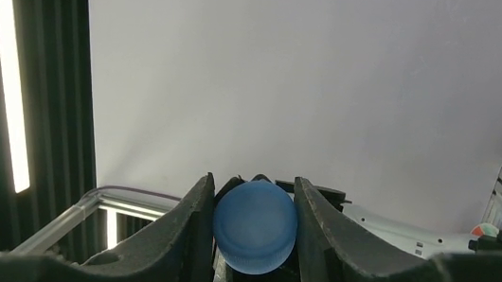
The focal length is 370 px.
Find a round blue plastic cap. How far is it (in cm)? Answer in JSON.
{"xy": [256, 215], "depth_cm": 13.5}
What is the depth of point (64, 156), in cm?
224.2
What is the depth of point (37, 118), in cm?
199.3
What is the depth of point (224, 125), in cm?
84.2
